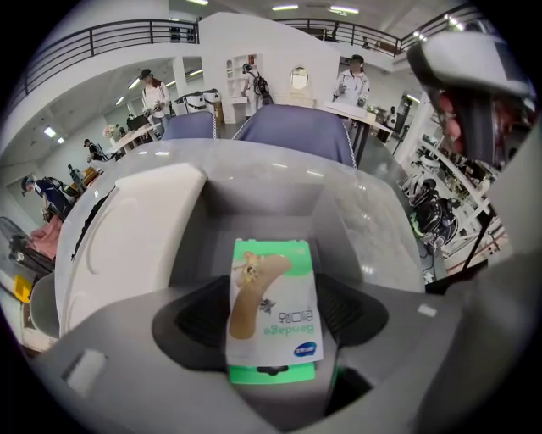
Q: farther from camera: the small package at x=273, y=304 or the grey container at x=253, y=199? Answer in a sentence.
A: The farther one is the grey container.
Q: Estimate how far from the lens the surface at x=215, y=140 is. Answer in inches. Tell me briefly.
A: Estimated at 13.7 in.
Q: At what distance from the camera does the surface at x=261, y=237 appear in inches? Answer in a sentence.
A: The depth is 5.6 in.
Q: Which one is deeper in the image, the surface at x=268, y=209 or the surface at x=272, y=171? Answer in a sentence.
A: My answer is the surface at x=272, y=171.
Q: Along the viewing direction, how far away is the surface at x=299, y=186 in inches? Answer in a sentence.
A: Its depth is about 5.0 in.
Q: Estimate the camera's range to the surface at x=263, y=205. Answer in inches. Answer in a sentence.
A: I'd estimate 5.8 in.
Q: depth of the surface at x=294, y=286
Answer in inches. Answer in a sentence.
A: That's 3.4 in.
